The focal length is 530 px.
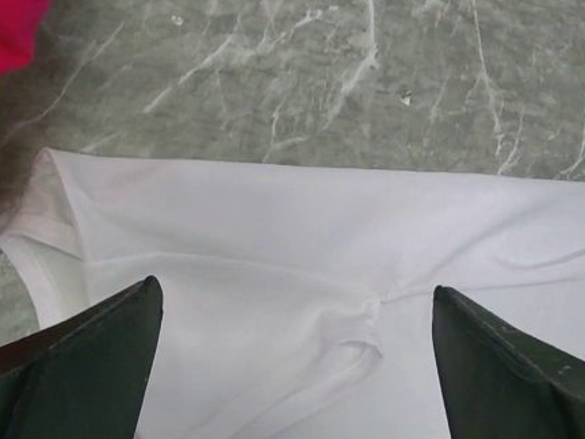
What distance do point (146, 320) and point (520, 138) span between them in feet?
1.323

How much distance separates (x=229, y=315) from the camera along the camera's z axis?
1.076 ft

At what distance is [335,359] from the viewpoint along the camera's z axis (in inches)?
13.82

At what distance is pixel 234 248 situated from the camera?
33.7 centimetres

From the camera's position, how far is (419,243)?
391 mm

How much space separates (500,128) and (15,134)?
361 millimetres

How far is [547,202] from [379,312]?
0.196 metres

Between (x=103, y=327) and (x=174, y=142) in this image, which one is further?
(x=174, y=142)

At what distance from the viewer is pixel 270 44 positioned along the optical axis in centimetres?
37.0

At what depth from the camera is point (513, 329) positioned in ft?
0.342

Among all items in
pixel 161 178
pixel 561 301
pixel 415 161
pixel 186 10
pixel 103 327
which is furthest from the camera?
pixel 561 301

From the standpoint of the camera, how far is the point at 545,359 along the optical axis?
8.9cm

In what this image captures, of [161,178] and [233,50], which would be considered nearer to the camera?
[161,178]

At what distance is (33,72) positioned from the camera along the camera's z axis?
30.8 centimetres

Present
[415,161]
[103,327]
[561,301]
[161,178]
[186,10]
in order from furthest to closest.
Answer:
1. [561,301]
2. [415,161]
3. [186,10]
4. [161,178]
5. [103,327]

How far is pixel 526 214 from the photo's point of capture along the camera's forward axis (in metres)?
0.438

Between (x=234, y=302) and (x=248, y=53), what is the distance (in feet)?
0.548

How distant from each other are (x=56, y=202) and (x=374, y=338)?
0.717ft

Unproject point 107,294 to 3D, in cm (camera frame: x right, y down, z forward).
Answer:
(-10.3, 4.2, 30.0)

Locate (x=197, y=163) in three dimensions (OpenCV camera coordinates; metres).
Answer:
(-0.059, -0.035, 0.336)

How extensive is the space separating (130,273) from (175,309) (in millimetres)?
34

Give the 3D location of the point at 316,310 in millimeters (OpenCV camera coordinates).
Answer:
(16, 61, 351)

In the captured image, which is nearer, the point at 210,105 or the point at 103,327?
the point at 103,327
